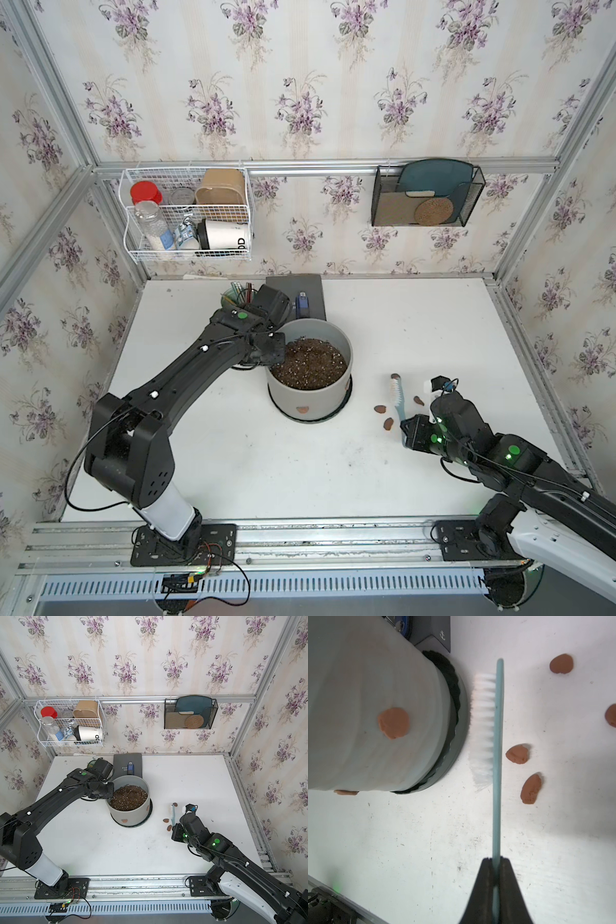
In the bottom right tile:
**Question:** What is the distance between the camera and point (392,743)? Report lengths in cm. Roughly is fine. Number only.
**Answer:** 20

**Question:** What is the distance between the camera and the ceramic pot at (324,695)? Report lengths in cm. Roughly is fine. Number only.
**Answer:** 15

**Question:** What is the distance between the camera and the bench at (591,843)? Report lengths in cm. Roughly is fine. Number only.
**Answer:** 14

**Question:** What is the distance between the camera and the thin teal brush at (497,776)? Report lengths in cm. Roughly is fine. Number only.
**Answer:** 9

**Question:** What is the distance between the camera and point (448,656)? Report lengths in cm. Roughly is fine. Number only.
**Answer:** 29

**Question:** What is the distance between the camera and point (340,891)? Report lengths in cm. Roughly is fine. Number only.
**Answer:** 41

